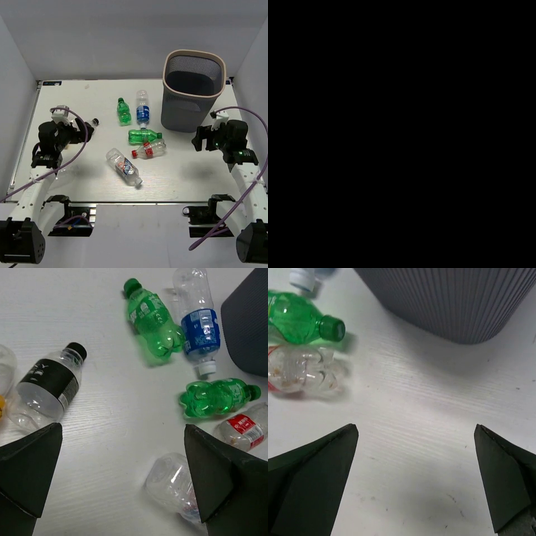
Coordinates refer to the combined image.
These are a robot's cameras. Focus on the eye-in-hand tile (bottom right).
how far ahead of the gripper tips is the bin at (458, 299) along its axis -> 3.1in
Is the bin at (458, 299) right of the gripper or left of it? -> right
